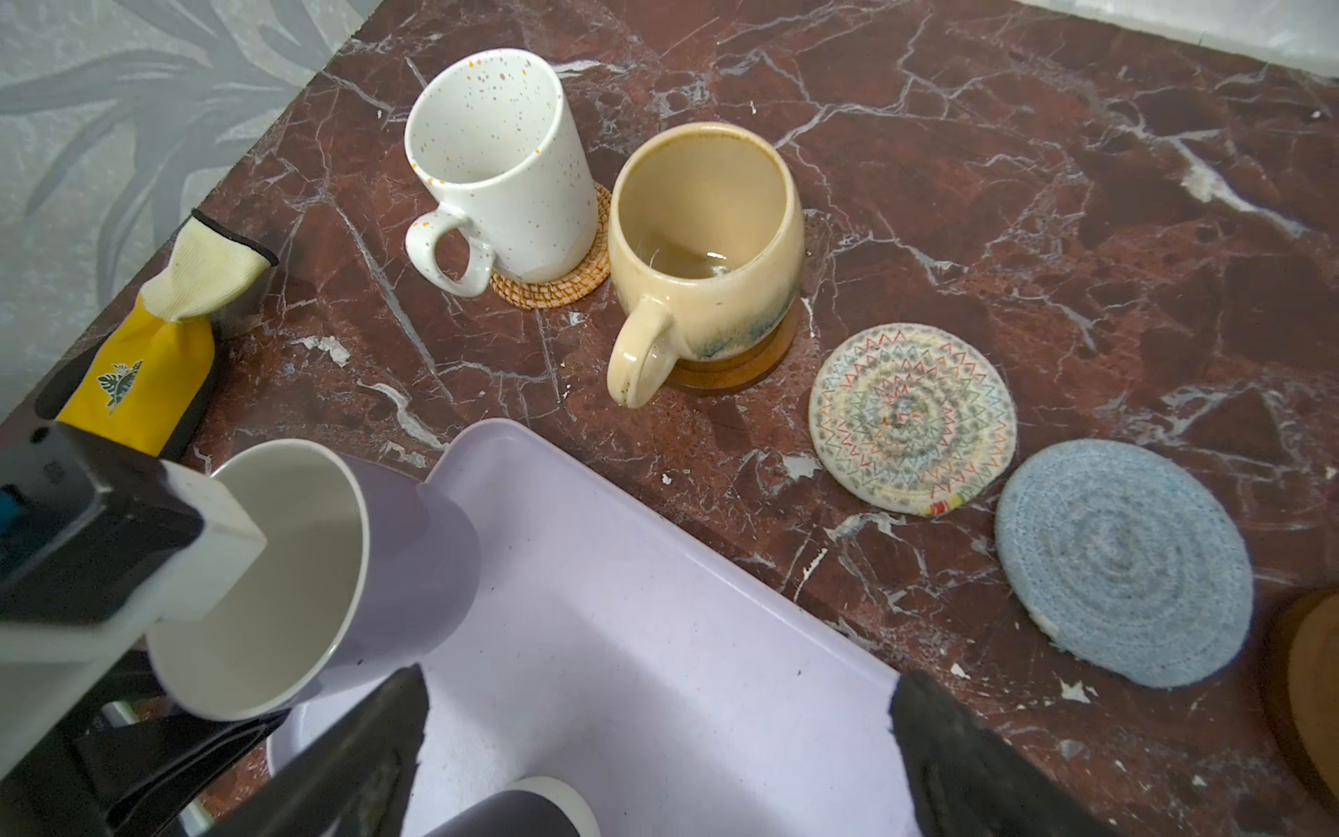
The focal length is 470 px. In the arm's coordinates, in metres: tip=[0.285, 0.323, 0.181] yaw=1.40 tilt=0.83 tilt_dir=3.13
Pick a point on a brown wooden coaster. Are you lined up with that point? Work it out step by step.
Brown wooden coaster: pixel (727, 376)
Spot straight below the gripper: (706, 640)
Offset right in the image ≈ 0.017 m
Offset up in the image ≈ 0.137 m
Image right, in the arm's axes = (cos(yaw), sin(yaw)) = (cos(1.40), sin(1.40)) = (0.170, 0.985)
Image up, in the arm's axes = (-sin(yaw), cos(yaw)) = (-0.985, 0.170)
Move = offset right × image right + offset up × image up = 0.017 × (0.170, 0.985) + 0.137 × (-0.985, 0.170) = (-0.132, 0.040) m
New position = tip + move = (0.285, 0.323) + (-0.132, 0.040) = (0.153, 0.363) m
Distance to move = √((-0.132)² + 0.040²) = 0.138 m
Lined up (within 0.02 m)? 0.138 ≥ 0.02, so no
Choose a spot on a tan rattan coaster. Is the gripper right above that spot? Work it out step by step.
Tan rattan coaster: pixel (560, 291)
Spot straight below the gripper: (706, 640)
Offset right in the image ≈ -0.094 m
Offset up in the image ≈ 0.206 m
Image right, in the arm's axes = (cos(yaw), sin(yaw)) = (cos(1.40), sin(1.40)) = (0.170, 0.985)
Image up, in the arm's axes = (-sin(yaw), cos(yaw)) = (-0.985, 0.170)
Move = offset right × image right + offset up × image up = -0.094 × (0.170, 0.985) + 0.206 × (-0.985, 0.170) = (-0.219, -0.058) m
New position = tip + move = (0.285, 0.323) + (-0.219, -0.058) = (0.066, 0.265) m
Distance to move = √((-0.219)² + (-0.058)²) = 0.227 m
Lined up (within 0.02 m)? 0.227 ≥ 0.02, so no
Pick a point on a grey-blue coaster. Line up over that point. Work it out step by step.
Grey-blue coaster: pixel (1123, 550)
Spot straight below the gripper: (706, 640)
Offset right in the image ≈ 0.205 m
Offset up in the image ≈ 0.041 m
Image right, in the arm's axes = (cos(yaw), sin(yaw)) = (cos(1.40), sin(1.40)) = (0.170, 0.985)
Image up, in the arm's axes = (-sin(yaw), cos(yaw)) = (-0.985, 0.170)
Move = offset right × image right + offset up × image up = 0.205 × (0.170, 0.985) + 0.041 × (-0.985, 0.170) = (-0.006, 0.209) m
New position = tip + move = (0.285, 0.323) + (-0.006, 0.209) = (0.279, 0.532) m
Distance to move = √((-0.006)² + 0.209²) = 0.209 m
Already lined up (within 0.02 m)? 0.209 ≥ 0.02, so no
